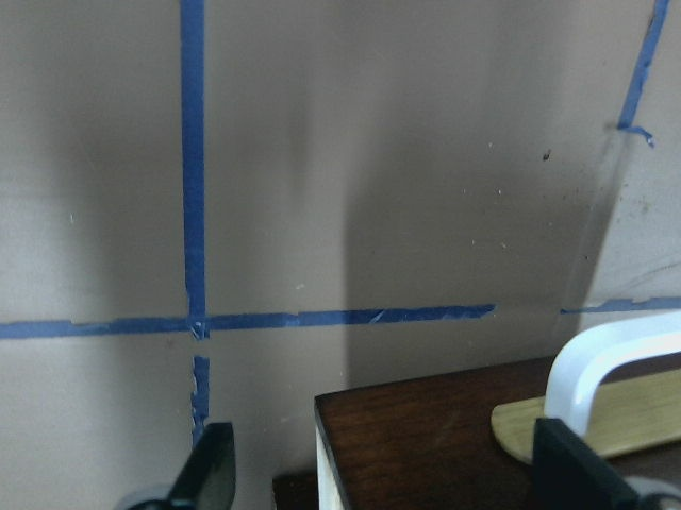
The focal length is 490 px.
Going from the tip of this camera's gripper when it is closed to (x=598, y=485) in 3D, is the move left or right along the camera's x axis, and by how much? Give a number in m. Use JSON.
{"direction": "right", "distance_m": 0.045}

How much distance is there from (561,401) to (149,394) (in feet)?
0.722

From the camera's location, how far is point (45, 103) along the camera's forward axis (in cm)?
21.5

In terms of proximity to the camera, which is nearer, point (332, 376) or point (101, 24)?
point (101, 24)

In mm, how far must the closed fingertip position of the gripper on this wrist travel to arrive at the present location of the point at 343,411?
40

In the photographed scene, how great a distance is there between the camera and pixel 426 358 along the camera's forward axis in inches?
12.71

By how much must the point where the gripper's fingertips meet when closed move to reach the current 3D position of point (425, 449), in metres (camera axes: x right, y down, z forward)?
(0.017, 0.013, 0.019)

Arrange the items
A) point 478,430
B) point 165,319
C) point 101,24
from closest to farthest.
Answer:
point 478,430 < point 101,24 < point 165,319

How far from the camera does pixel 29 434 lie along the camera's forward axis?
0.273 metres

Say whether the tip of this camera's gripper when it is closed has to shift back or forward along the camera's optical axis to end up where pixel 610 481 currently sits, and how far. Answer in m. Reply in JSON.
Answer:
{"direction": "back", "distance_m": 0.049}

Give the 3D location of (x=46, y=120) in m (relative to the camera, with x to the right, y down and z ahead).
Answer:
(-0.131, -0.060, 0.217)

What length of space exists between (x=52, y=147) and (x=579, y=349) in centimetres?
23.2

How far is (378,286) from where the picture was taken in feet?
0.960

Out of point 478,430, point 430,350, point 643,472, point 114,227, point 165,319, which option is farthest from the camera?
point 430,350

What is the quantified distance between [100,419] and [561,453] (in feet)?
0.825

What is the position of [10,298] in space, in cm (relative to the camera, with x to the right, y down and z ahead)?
(-16.4, 2.0, 24.3)

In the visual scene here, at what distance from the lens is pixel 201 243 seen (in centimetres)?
25.6

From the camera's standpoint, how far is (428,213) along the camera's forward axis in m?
0.282

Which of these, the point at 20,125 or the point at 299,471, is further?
the point at 299,471

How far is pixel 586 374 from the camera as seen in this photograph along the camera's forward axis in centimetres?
16.1

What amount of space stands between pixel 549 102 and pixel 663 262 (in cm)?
15.7

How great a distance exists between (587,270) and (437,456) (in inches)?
8.22

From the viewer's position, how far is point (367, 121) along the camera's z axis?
0.253m

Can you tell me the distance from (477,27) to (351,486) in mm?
220

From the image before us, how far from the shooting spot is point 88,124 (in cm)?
22.2

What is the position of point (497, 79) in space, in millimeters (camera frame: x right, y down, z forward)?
(82, -95, 262)

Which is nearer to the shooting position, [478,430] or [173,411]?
[478,430]
